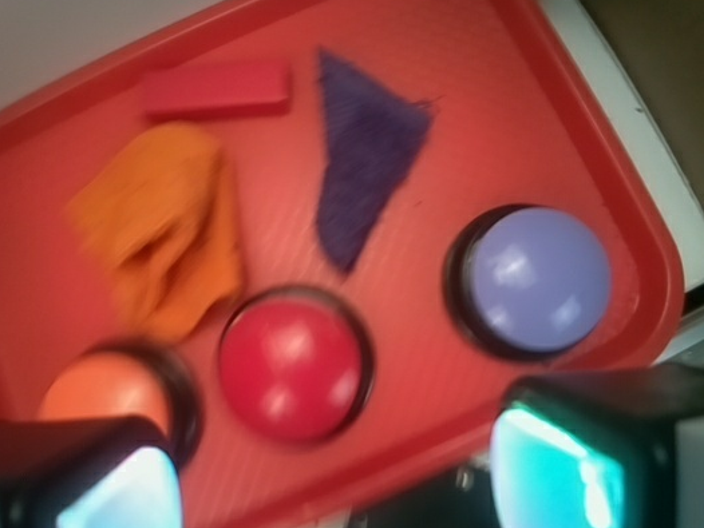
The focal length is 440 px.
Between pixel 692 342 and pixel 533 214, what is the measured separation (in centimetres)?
14.1

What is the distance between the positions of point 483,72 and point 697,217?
16.7 cm

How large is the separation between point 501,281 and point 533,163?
95mm

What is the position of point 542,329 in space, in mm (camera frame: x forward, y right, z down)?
(228, 99, 34)

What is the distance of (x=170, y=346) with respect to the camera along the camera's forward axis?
0.876ft

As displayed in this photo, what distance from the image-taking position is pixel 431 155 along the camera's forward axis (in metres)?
0.283

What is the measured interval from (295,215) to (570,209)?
6.76 inches

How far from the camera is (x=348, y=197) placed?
27.8 centimetres

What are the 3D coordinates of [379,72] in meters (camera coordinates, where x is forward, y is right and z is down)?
(0.292, 0.018, -0.125)

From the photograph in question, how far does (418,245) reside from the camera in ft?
0.900

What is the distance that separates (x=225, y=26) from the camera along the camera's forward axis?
11.35 inches

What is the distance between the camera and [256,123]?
0.289m

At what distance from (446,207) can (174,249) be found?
0.543ft

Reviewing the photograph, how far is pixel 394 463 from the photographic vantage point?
0.243 metres

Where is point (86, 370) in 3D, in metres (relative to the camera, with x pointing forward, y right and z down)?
(0.234, -0.148, 0.059)

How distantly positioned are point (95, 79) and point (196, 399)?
0.719 feet

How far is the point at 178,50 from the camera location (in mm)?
289

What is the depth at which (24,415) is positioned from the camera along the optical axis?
0.262 meters
